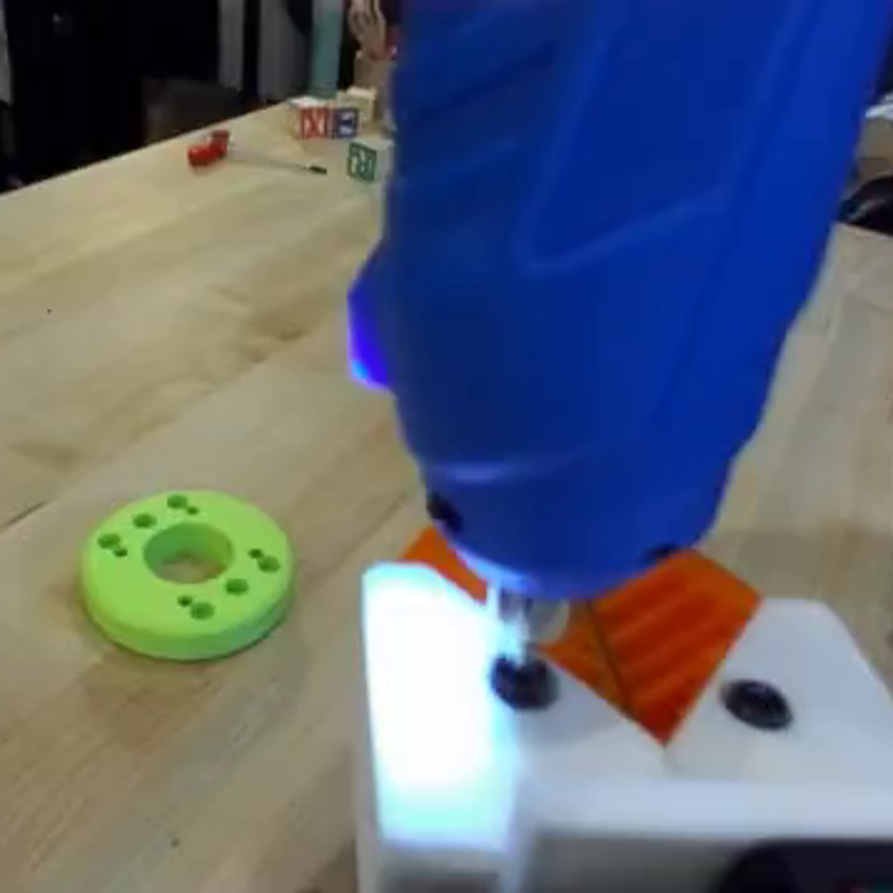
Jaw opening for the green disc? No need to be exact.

about 87 mm

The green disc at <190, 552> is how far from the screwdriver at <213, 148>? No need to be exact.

about 546 mm

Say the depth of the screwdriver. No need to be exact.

about 839 mm

